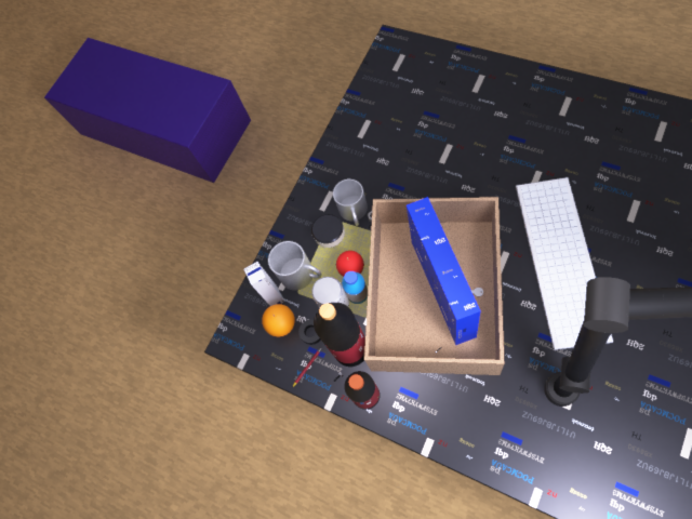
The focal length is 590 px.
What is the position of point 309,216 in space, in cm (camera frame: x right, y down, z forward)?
(-9.8, -11.6, 161.1)

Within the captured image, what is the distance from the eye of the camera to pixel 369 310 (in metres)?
1.355

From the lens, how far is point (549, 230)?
147.0cm

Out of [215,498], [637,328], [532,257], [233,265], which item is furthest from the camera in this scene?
[233,265]

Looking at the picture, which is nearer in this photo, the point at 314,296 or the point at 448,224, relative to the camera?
the point at 314,296

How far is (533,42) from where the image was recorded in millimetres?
2682

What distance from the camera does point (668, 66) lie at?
252.3 cm

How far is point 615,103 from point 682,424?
32.96 inches

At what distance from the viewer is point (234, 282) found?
246.3cm

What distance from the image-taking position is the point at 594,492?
1.248 meters

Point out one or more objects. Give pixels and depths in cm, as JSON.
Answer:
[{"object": "can", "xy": [328, 230], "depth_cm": 154.6}, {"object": "bottle", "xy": [341, 333], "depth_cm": 121.0}, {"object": "keyboard", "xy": [557, 255], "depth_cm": 144.0}]

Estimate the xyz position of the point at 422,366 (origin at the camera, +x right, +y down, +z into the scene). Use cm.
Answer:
(17.1, 23.9, 133.3)

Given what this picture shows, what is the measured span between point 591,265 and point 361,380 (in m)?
0.629

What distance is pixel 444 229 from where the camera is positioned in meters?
1.529

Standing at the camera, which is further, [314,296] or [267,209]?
[267,209]

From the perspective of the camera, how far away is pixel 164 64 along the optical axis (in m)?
2.597

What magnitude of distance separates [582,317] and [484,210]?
33.9 cm

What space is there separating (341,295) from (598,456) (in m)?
0.659
